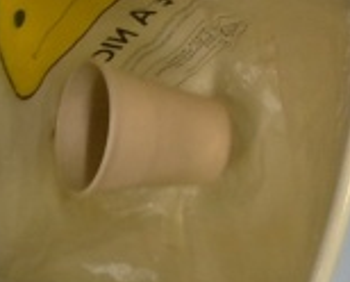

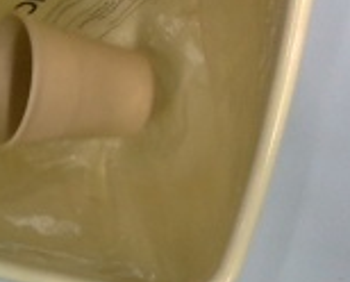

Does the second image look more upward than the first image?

no

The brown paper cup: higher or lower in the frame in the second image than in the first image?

higher

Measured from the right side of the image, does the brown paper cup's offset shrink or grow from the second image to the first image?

shrink

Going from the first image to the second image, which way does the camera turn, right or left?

right

